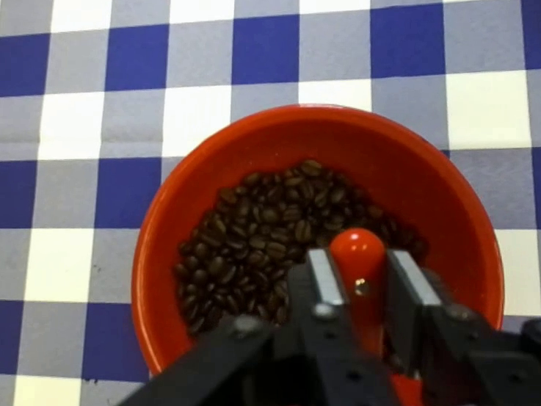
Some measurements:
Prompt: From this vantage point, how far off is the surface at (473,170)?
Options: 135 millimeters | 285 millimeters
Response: 285 millimeters

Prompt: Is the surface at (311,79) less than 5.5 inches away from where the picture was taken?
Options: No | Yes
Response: No

